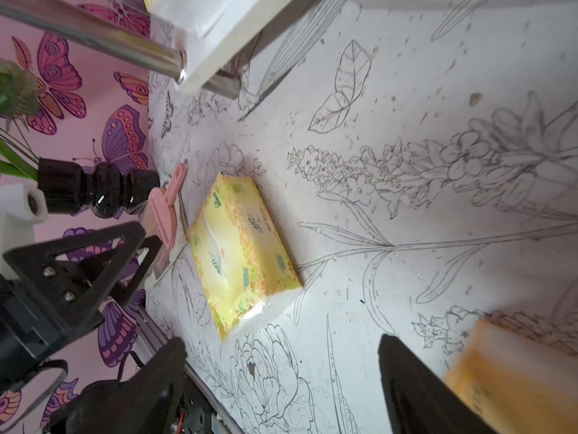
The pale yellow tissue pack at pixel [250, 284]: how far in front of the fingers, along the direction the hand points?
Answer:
0.092 m.
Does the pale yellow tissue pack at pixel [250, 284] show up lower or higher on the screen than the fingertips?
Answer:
Higher.
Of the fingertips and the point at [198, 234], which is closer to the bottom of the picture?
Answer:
The fingertips.
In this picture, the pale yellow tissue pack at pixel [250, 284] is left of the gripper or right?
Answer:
Left.
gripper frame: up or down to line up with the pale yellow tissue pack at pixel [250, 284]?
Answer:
Down.
